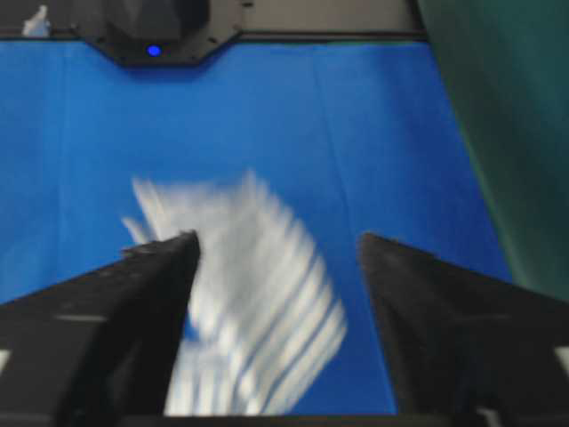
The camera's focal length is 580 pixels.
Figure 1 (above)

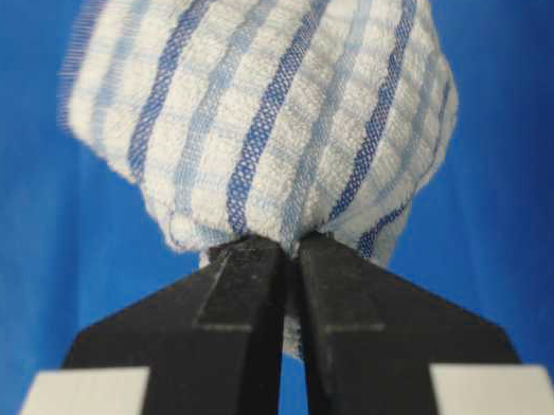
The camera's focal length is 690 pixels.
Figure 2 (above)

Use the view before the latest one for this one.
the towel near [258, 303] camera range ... 50.6 cm.
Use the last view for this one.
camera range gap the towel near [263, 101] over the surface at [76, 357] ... 5.4 cm.
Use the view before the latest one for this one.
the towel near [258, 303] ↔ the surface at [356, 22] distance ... 41.2 cm.
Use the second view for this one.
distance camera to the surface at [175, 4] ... 13.9 cm.
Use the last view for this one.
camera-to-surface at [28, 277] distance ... 46.8 cm.
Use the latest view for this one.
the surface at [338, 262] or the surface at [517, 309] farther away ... The surface at [517, 309].
